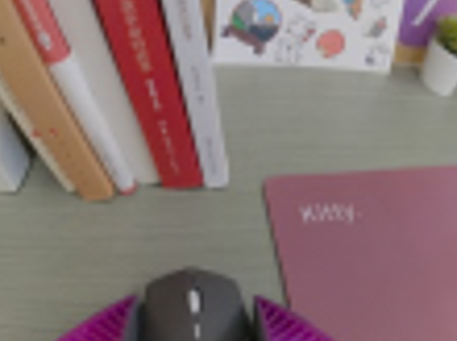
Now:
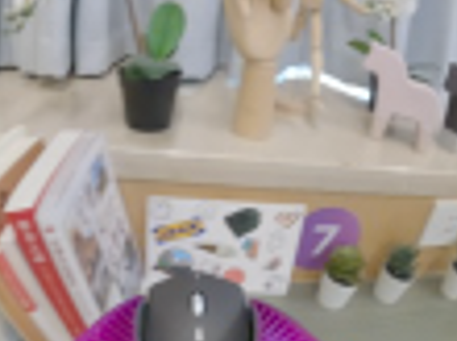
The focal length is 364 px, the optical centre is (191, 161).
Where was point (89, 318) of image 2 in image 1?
[186, 44]
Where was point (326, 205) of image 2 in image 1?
out of view
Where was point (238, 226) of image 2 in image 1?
out of view
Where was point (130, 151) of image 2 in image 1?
out of view
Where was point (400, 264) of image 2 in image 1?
out of view
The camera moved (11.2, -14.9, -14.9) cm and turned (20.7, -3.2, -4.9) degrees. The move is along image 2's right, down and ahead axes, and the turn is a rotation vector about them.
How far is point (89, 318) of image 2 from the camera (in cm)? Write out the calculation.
Same point in image 1: (186, 44)
Lens distortion: too large to triangulate
Depth by eye ≈ 33.0 cm
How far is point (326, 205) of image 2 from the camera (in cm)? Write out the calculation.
Same point in image 1: out of view, so can't triangulate
Depth by eye ≈ 47.9 cm
